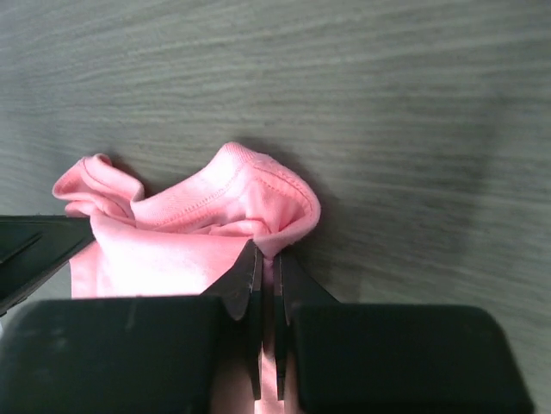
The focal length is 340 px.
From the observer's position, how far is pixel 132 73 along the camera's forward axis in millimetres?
182

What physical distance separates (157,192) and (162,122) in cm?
4.3

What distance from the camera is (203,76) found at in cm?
15.2

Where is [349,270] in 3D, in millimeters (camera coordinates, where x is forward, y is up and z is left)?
(134, -25, -29)

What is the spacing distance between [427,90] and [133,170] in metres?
0.171

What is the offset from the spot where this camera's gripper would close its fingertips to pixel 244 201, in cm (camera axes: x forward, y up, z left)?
(-0.7, 2.0, 1.1)

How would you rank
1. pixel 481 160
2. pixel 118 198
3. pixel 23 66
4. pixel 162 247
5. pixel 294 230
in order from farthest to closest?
pixel 23 66 > pixel 118 198 > pixel 162 247 > pixel 294 230 > pixel 481 160

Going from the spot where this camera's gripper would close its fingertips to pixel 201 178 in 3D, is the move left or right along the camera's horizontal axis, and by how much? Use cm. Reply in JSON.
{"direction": "left", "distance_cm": 3.2}

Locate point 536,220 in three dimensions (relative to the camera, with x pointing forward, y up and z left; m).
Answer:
(0.093, -0.004, -0.073)

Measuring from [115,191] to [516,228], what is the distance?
0.200 metres

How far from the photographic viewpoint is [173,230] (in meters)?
0.172

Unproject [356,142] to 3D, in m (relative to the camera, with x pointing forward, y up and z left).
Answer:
(0.118, 0.022, -0.028)

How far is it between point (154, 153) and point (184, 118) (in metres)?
0.035

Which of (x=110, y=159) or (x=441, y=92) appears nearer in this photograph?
(x=441, y=92)

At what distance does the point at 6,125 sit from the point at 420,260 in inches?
14.73

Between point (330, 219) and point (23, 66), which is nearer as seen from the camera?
point (330, 219)

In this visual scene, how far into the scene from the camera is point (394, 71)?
4.12 inches

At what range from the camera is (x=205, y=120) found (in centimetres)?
15.8

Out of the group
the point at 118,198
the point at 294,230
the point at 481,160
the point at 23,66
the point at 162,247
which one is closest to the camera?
the point at 481,160

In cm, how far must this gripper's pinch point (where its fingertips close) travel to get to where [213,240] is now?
2.6

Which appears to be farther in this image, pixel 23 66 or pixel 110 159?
pixel 23 66

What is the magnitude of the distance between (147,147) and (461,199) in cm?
16.0

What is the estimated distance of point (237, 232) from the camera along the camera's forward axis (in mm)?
146

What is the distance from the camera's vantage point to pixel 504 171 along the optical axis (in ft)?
0.311

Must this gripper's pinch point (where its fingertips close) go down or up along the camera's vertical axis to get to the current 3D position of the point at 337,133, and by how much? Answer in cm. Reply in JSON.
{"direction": "up", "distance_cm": 4.4}

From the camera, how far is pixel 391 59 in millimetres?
104

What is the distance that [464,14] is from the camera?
0.091 meters
